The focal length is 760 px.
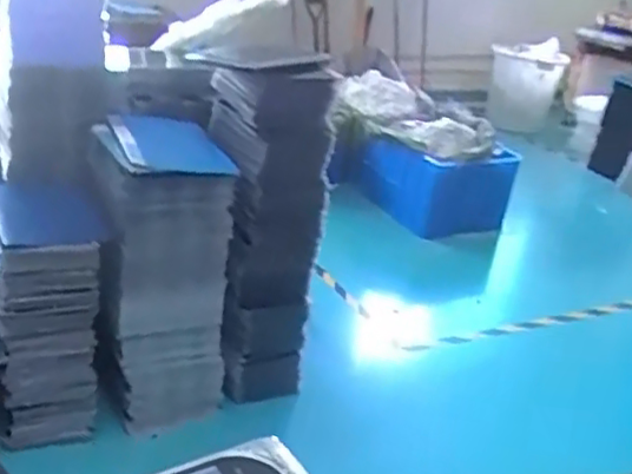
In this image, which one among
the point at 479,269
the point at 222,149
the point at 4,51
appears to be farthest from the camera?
the point at 479,269

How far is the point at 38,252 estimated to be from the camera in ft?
5.159

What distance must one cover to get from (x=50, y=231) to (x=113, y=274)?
16.2 cm

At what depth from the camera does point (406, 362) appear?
2589mm

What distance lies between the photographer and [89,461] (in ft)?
6.157

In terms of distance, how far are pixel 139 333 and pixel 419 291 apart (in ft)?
4.390

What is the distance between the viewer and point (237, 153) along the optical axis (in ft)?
5.914

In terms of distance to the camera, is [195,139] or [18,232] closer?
[18,232]

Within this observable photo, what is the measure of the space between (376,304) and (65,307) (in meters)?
1.267

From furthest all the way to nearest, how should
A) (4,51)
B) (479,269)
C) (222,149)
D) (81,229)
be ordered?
(479,269) → (4,51) → (222,149) → (81,229)

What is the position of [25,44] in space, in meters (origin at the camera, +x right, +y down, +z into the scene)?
(-0.714, -0.474, 1.839)

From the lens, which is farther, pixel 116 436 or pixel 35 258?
pixel 116 436

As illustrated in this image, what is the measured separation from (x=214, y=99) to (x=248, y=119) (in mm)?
217

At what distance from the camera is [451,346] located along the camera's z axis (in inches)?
101.47

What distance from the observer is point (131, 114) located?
1810 millimetres

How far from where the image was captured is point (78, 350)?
1.767 m

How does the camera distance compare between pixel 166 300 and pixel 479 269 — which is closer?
pixel 166 300

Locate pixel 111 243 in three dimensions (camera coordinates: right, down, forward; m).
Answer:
(-0.436, 0.014, 1.604)

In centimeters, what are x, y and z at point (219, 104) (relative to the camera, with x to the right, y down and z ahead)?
(-23.6, -32.6, 186.6)

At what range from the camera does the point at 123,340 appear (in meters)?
1.718

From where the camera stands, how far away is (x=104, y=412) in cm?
184.9

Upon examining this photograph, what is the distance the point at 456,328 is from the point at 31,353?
4.662 ft

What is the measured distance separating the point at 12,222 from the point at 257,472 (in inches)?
40.91
